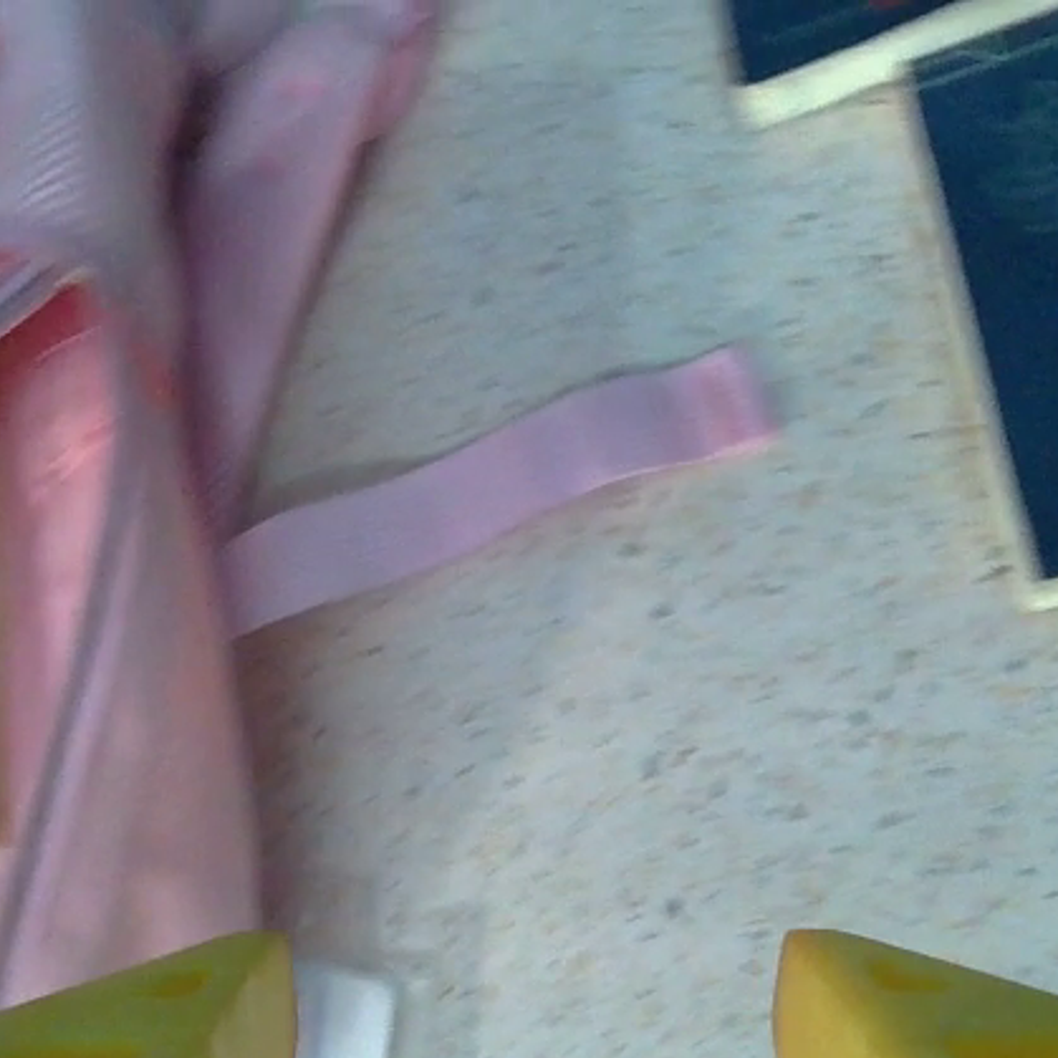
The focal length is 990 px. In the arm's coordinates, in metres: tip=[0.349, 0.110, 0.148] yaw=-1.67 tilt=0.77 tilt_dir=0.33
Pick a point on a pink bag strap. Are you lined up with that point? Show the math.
Pink bag strap: at (630, 427)
Where the gripper would land if lowered straight down: (766, 901)
Gap right in the image: about -0.026 m
Gap up in the image: about 0.114 m
Image right, in the arm's axes = (cos(yaw), sin(yaw)) = (cos(-1.67), sin(-1.67)) = (-0.099, -0.995)
Image up, in the arm's axes = (-sin(yaw), cos(yaw)) = (0.995, -0.099)
Move = gap right * image right + gap up * image up = -0.026 * (-0.099, -0.995) + 0.114 * (0.995, -0.099) = (0.116, 0.015) m
Goal = tip + move = (0.349, 0.110) + (0.116, 0.015) = (0.465, 0.125) m
Length of the move = sqrt(0.116^2 + 0.015^2) = 0.117 m
Lined up (within 0.02 m)? 0.117 >= 0.02, so no
